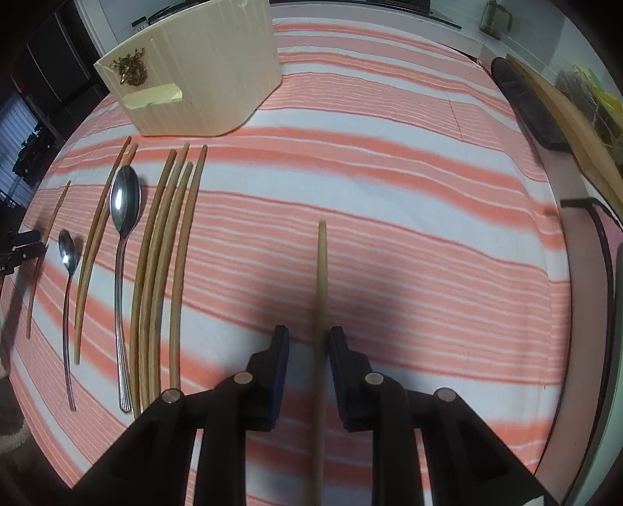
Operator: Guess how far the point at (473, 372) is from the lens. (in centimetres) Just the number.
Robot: 10.7
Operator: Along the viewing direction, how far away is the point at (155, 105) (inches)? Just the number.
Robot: 5.8
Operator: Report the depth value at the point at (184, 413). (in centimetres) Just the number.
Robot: 6.0
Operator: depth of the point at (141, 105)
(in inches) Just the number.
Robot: 5.8
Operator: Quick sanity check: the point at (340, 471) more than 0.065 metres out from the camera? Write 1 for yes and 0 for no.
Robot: 1
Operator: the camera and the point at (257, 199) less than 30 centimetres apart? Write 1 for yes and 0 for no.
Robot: 1
